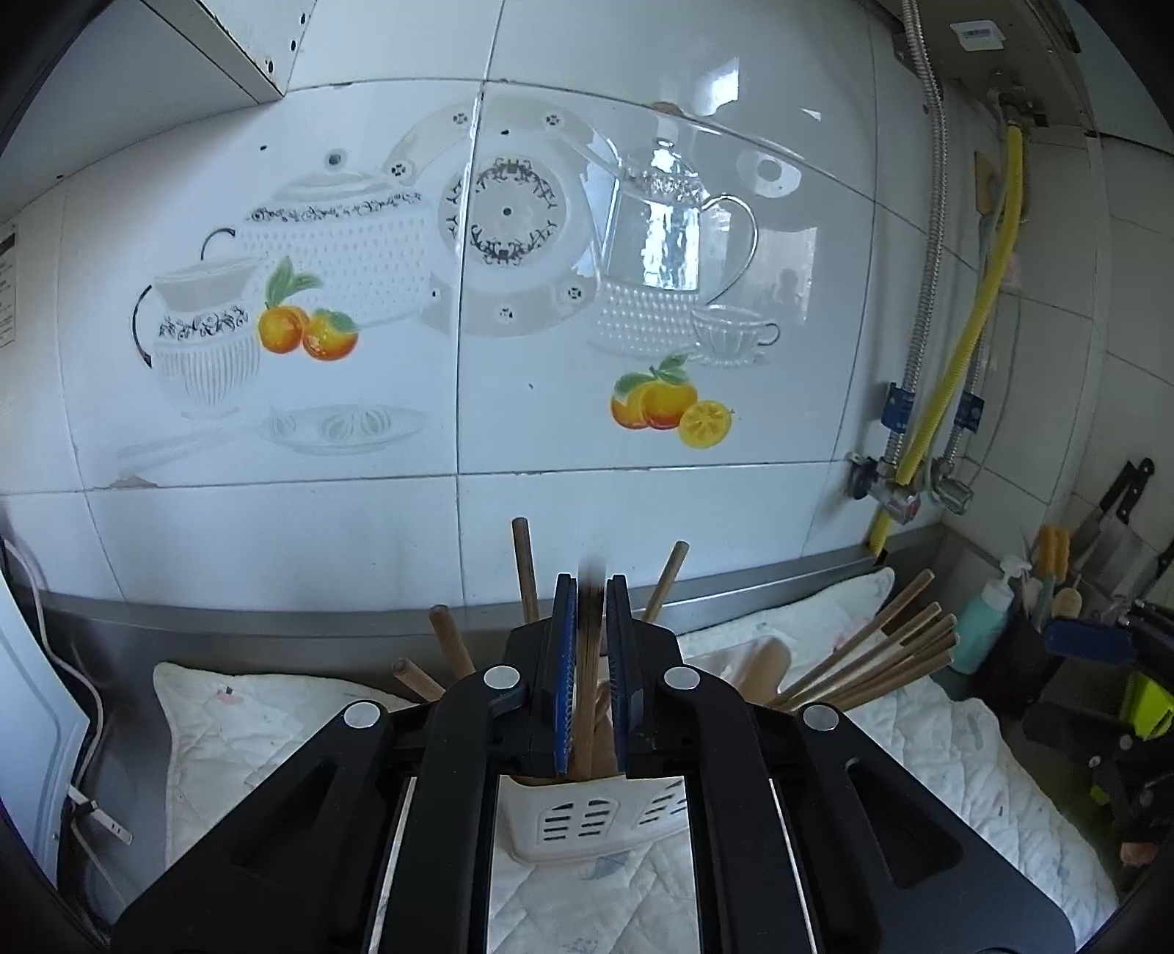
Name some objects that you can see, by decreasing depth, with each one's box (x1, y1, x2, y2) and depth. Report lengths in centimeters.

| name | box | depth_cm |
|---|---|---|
| braided metal hose | [943, 327, 990, 475] | 40.3 |
| white plastic basket | [499, 776, 688, 863] | 20.2 |

